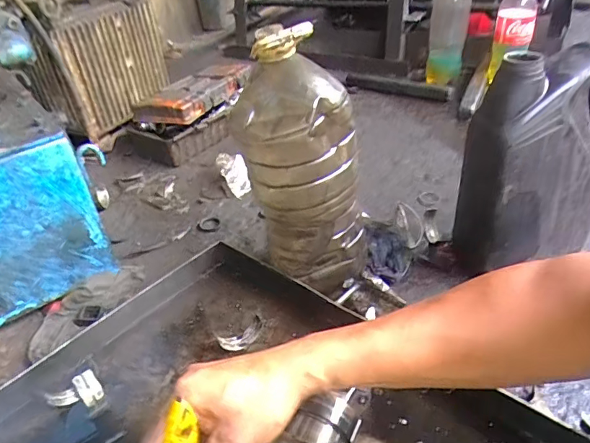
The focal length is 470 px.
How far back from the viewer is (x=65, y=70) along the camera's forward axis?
3.705ft

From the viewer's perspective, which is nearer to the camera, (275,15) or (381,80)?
(381,80)

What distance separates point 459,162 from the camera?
107.2 centimetres

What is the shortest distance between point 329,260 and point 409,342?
1.288 ft

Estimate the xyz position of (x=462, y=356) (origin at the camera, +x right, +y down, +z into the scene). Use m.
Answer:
(0.114, 0.092, 0.318)

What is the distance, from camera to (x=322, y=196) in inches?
25.00

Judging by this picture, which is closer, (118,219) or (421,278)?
(421,278)

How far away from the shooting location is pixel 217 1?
7.122ft

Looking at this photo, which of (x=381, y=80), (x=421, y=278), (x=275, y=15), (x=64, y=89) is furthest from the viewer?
(x=275, y=15)

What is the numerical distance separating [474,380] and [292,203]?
1.182ft

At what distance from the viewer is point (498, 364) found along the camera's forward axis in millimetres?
315

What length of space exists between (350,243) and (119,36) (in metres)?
0.95

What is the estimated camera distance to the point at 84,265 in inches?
30.34

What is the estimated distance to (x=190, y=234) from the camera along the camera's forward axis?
94.8 cm

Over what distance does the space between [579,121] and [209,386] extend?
0.58m

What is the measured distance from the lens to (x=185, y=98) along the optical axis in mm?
1166

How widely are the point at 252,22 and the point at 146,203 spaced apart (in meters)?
1.34

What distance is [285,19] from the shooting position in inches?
73.94

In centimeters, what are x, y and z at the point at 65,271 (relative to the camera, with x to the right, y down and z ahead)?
(-37.2, 8.1, 75.8)

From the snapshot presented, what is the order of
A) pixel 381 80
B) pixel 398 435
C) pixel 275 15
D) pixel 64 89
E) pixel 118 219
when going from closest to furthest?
pixel 398 435 < pixel 118 219 < pixel 64 89 < pixel 381 80 < pixel 275 15

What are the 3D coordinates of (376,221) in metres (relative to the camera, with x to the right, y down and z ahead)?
(0.147, 0.001, 0.837)

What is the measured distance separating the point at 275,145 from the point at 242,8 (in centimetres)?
165.1
